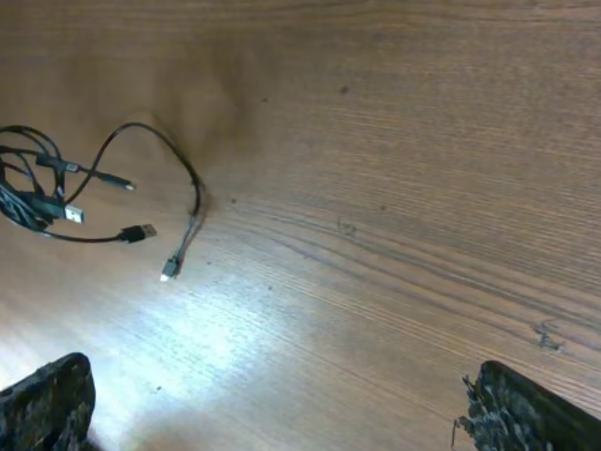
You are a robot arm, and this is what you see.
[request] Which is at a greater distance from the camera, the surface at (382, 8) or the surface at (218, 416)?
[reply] The surface at (218, 416)
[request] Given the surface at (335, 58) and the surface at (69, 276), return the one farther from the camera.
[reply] The surface at (69, 276)
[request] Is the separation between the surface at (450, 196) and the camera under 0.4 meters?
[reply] Yes
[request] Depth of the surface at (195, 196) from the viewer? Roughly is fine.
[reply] 0.39 meters
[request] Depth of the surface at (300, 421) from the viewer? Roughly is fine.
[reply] 0.34 meters
